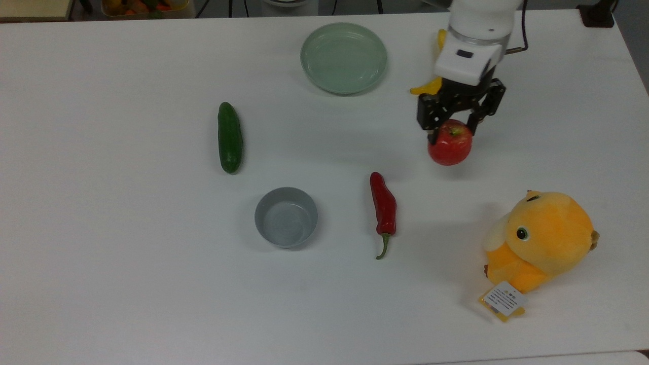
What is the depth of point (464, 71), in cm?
61.0
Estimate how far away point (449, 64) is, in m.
0.618
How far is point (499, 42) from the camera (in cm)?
62.1
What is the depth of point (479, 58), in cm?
61.3
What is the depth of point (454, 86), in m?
0.694
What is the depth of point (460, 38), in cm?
62.9
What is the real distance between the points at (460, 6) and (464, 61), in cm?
7.2
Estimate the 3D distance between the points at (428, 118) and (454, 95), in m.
0.055
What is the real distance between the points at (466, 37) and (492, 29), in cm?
3.4
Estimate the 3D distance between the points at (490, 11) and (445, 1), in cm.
6.5
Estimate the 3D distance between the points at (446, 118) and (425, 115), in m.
0.041
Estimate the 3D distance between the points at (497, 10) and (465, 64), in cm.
7.6
